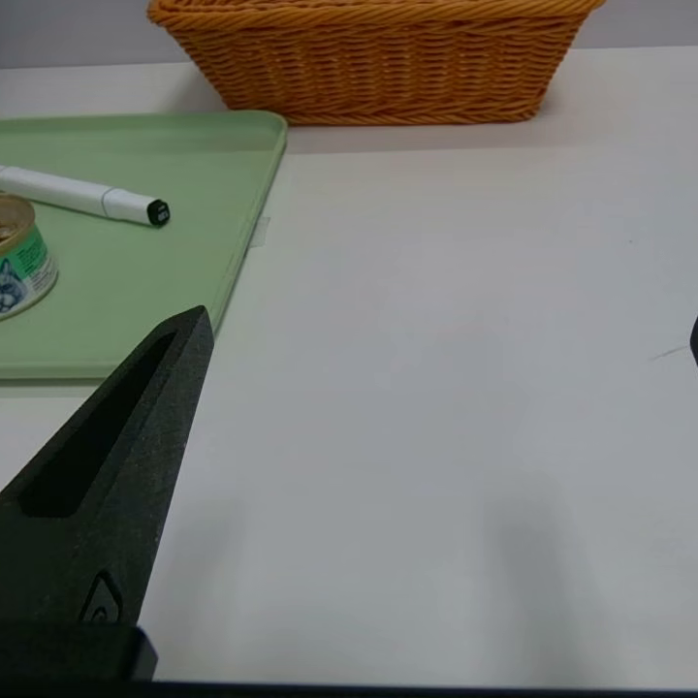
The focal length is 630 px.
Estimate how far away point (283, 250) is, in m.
0.341
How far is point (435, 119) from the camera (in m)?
0.445
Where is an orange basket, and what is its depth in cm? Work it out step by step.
Location: (328, 61)
Edges: (196, 62), (559, 62)
Apparent size = 559 - 196 = 363 px
Physical size ≈ 24.0 cm
Distance from the camera = focal length · physical size / apparent size = 630 · 24.0 / 363 = 41.7 cm
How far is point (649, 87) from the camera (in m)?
0.490
